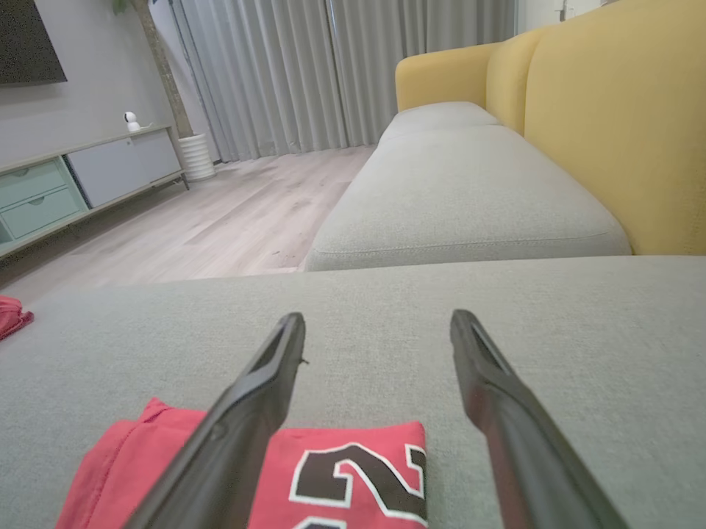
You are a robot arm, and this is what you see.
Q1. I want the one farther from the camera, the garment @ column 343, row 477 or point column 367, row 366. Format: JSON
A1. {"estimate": "point column 367, row 366"}

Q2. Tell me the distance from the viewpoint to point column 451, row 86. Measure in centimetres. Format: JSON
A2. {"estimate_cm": 254.0}

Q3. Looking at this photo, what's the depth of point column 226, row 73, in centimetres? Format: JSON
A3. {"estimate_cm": 371.5}

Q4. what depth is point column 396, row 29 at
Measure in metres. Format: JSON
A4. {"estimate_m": 3.268}

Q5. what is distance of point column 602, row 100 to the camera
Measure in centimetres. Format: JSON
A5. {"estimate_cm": 70.3}

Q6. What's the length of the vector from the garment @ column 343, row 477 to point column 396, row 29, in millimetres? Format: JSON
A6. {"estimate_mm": 3787}

